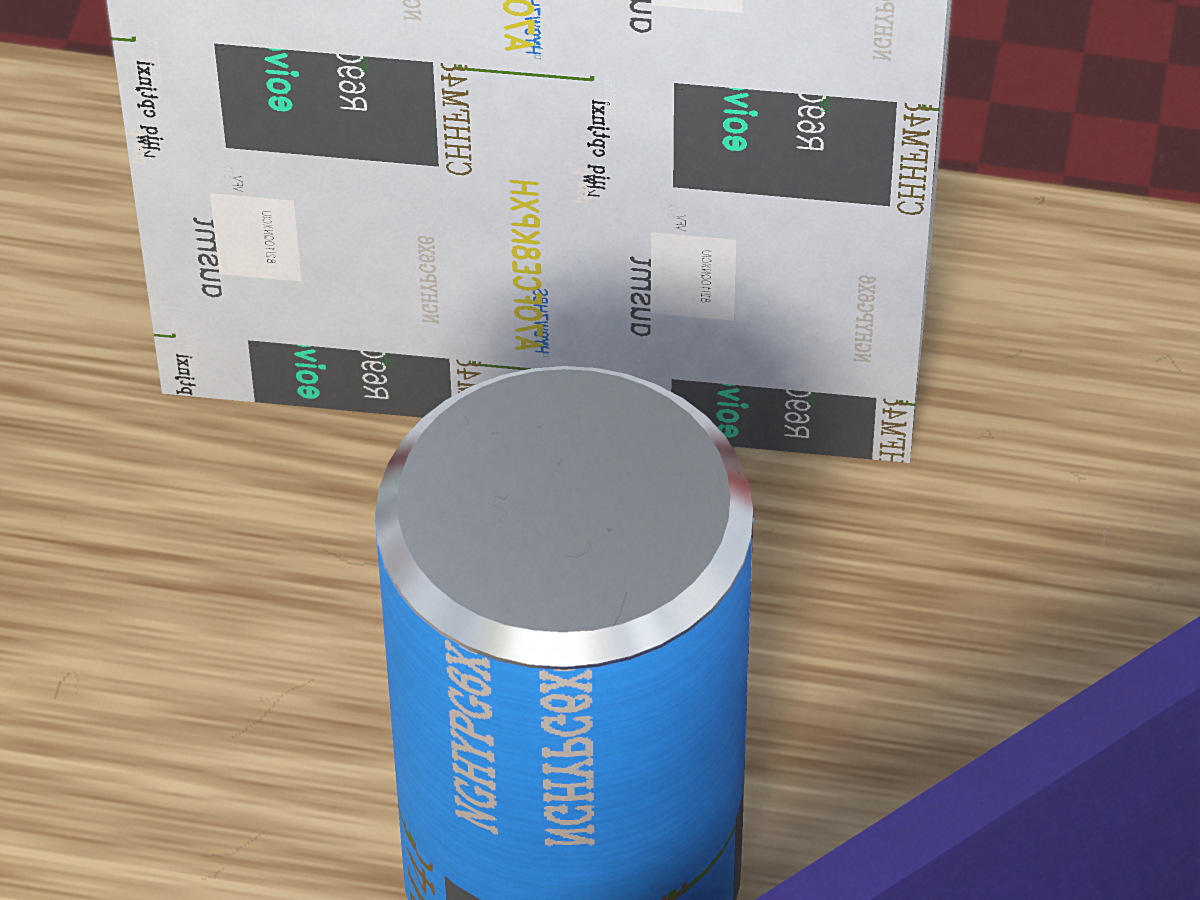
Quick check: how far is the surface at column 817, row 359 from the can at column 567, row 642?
6.7 in
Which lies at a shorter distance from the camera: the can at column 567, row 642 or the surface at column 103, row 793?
the can at column 567, row 642
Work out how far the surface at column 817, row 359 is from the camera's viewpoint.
34.3 in
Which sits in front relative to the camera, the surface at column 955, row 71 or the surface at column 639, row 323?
the surface at column 639, row 323
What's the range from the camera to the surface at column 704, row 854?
30.8 in
